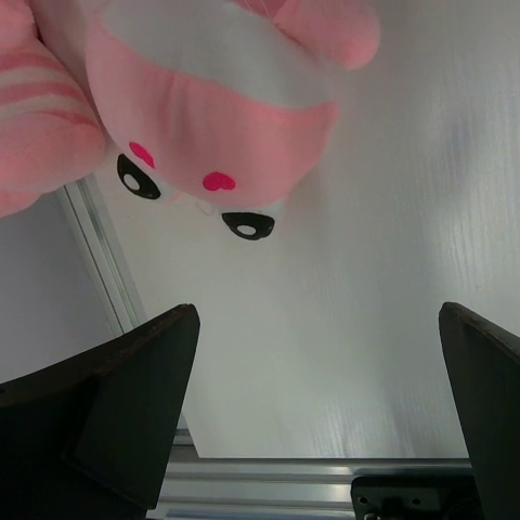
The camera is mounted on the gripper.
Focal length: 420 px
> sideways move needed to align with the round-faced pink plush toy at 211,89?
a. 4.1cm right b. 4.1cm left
b
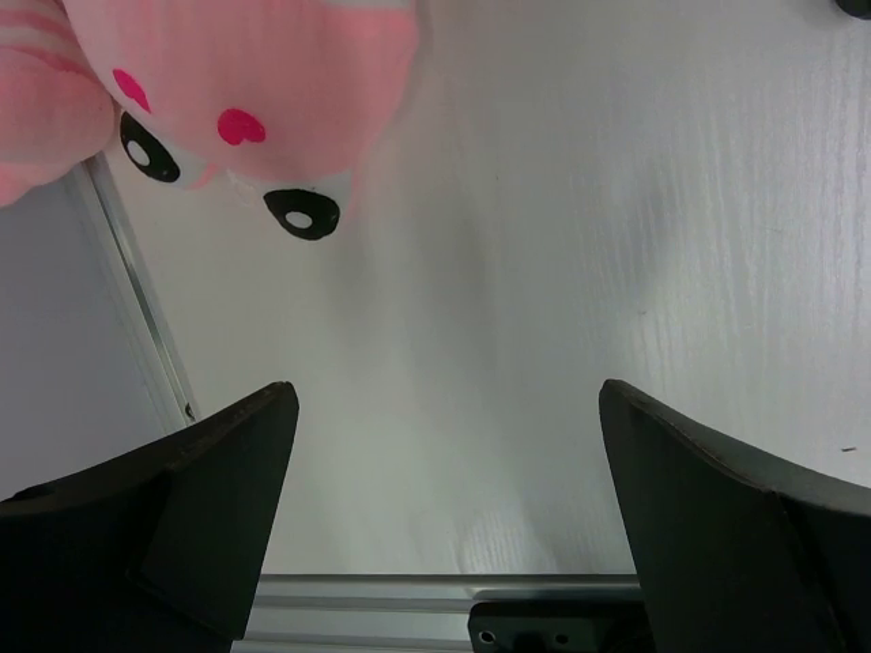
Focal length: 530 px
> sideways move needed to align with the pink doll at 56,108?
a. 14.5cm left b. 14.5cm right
a
